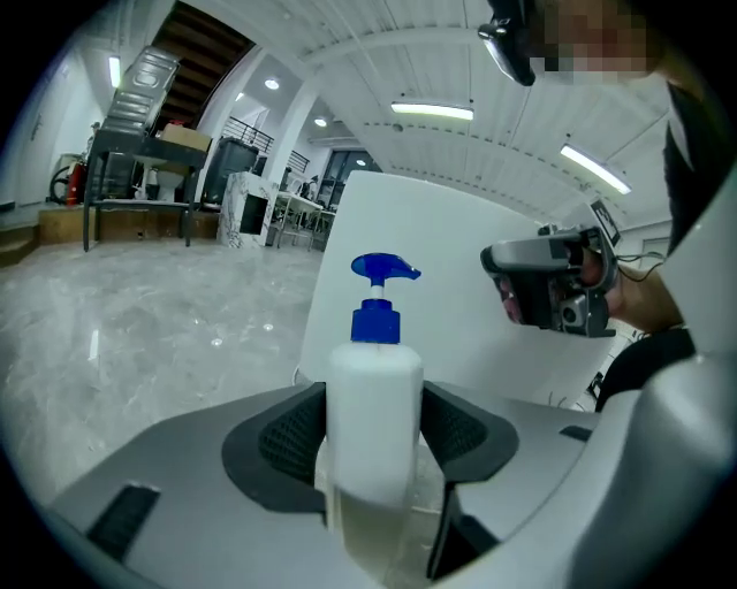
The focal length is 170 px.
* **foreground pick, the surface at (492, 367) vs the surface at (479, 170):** surface at (492, 367)
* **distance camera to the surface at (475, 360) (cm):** 30.0
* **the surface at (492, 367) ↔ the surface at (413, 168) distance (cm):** 549.4
